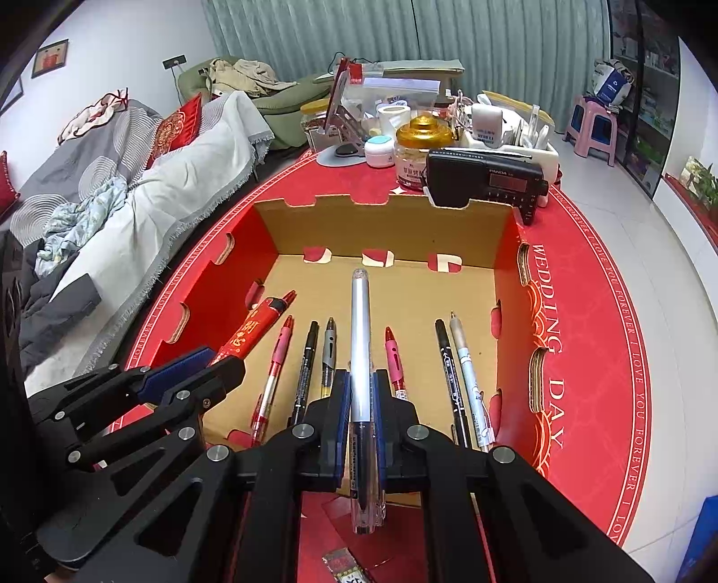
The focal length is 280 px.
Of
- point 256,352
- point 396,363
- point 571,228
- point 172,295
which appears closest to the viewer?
point 396,363

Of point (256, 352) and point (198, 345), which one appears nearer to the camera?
point (198, 345)

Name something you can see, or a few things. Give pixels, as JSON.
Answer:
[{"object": "floor tiles", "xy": [664, 287]}]

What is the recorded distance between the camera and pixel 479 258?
0.918 ft

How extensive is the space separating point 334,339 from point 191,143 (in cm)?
129.8

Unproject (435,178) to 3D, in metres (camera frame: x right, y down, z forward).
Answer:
(0.094, -0.165, 0.319)

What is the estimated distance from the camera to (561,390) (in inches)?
7.73

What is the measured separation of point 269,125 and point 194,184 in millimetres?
628

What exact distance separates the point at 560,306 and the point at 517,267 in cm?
10.9

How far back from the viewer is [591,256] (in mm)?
276

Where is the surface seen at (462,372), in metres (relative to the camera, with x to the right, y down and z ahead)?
(0.087, 0.057, 0.225)

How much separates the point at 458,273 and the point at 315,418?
0.806 ft

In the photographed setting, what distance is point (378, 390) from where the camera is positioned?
0.337ft

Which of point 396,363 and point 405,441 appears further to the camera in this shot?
point 396,363

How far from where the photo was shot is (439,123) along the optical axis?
34.4 centimetres

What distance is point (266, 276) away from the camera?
1.086ft

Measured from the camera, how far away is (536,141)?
0.900 feet

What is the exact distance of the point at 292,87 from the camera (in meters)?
1.409
